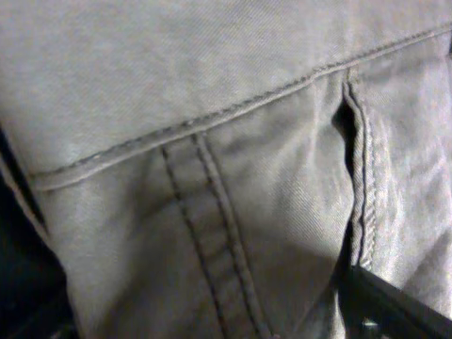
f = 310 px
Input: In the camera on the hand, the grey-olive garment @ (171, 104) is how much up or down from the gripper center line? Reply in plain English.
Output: You need 5.9 centimeters up.
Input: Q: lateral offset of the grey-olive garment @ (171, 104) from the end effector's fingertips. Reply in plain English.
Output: Something like 0.8 centimeters left.
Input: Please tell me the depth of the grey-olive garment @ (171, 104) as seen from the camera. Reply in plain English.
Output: Looks like 5.4 centimeters.
